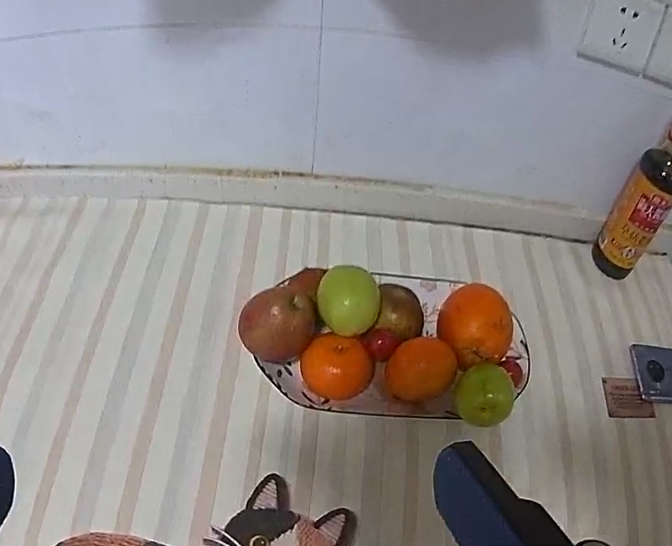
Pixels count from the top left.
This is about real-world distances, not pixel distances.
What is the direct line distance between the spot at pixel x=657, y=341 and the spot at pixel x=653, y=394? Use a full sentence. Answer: Between the spot at pixel x=657, y=341 and the spot at pixel x=653, y=394, the distance is 3.5 inches.
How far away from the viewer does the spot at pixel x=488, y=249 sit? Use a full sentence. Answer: The camera sees the spot at pixel x=488, y=249 at a depth of 24.5 inches.
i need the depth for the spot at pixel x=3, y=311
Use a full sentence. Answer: In this image, the depth of the spot at pixel x=3, y=311 is roughly 18.8 inches.
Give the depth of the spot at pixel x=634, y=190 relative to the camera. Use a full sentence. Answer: The spot at pixel x=634, y=190 lies at roughly 21.3 inches from the camera.
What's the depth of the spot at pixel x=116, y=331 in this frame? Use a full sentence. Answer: In this image, the depth of the spot at pixel x=116, y=331 is roughly 19.1 inches.
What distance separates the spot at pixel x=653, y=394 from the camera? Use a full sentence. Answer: The camera sees the spot at pixel x=653, y=394 at a depth of 20.0 inches.
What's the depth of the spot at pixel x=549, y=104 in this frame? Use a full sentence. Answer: The image puts the spot at pixel x=549, y=104 at a depth of 20.3 inches.
